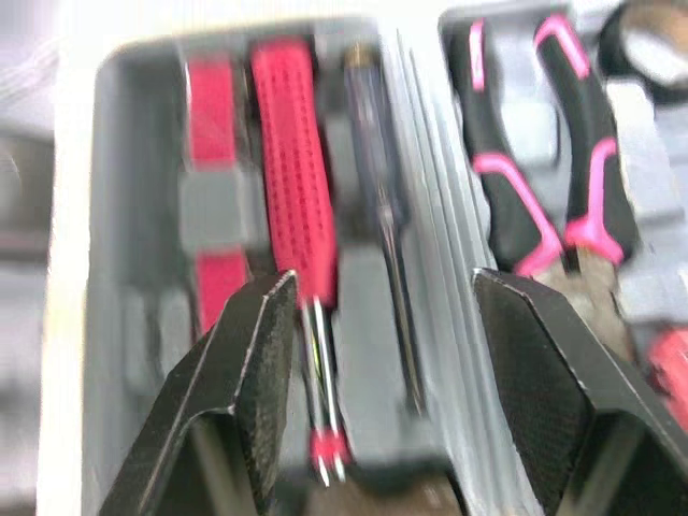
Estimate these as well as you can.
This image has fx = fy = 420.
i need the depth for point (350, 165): Point (350, 165) has a depth from the camera of 0.154 m.
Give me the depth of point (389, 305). From the viewpoint of this photo, point (389, 305) is 0.134 m away.
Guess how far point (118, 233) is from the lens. The z-distance from the camera to point (118, 233) is 0.144 m.
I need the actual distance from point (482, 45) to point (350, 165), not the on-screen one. Straight-line distance, point (482, 45) to point (350, 165): 0.065 m.
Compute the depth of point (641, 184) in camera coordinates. The distance between the camera and point (641, 184) comes out to 0.140 m.
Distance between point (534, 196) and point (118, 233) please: The distance from point (534, 196) to point (118, 233) is 0.141 m.
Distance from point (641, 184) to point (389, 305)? Measured in 3D, the distance from point (389, 305) to point (641, 184) is 0.095 m.
